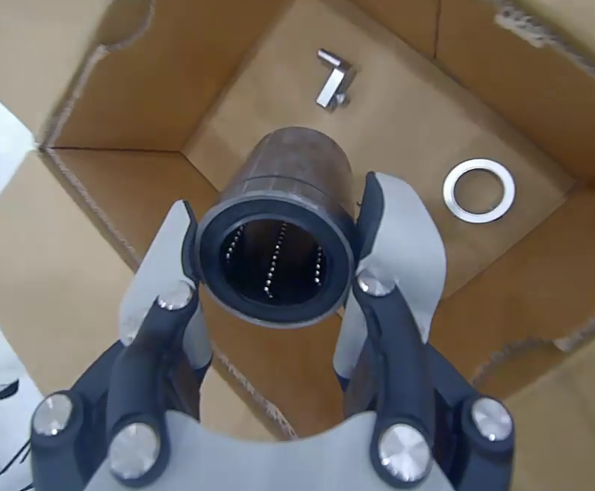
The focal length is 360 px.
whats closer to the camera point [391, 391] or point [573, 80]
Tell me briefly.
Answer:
Point [391, 391] is closer.
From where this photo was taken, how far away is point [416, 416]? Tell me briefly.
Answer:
It's 6.9cm away.
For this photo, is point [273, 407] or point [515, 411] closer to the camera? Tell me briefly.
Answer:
Looks like point [515, 411].
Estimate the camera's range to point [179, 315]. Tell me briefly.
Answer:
8.7cm from the camera.
